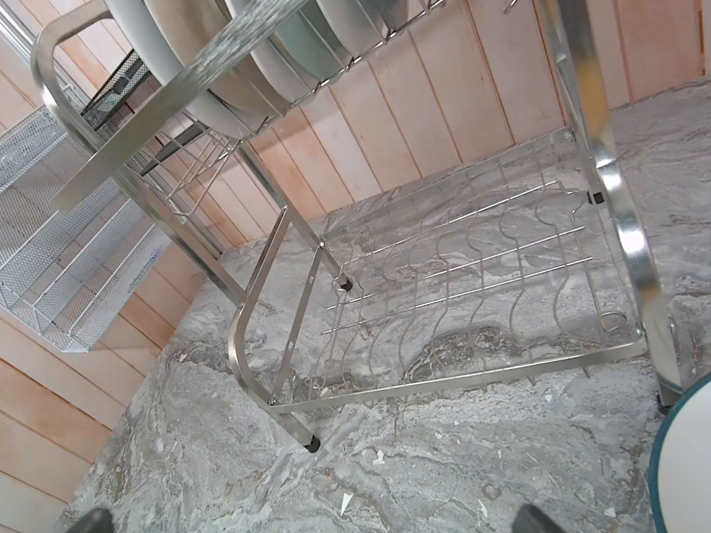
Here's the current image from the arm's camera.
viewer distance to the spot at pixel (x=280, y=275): 73.5 cm.
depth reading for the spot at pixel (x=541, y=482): 30.5 cm.
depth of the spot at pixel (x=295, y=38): 21.6 cm.
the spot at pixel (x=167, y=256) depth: 92.0 cm.
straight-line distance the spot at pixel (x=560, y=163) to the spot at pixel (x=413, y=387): 32.2 cm.
